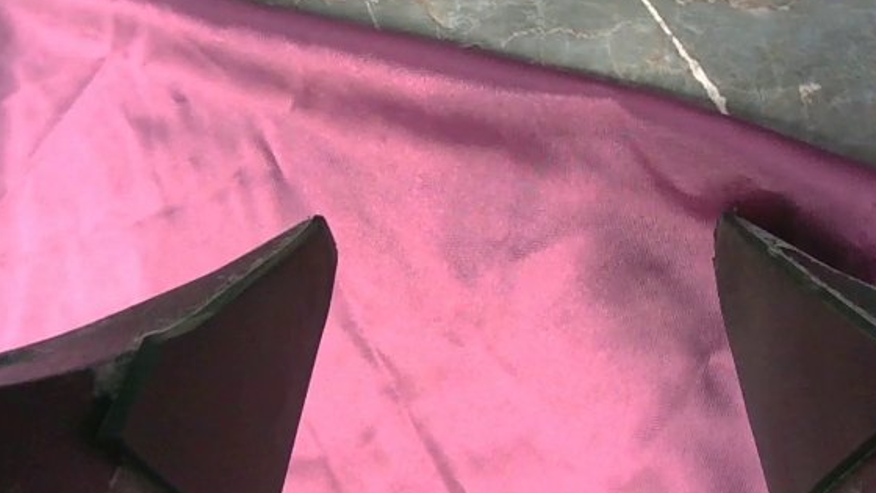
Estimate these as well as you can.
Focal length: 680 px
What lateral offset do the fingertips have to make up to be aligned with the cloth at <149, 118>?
left 6.0 in
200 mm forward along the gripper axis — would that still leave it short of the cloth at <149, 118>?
no
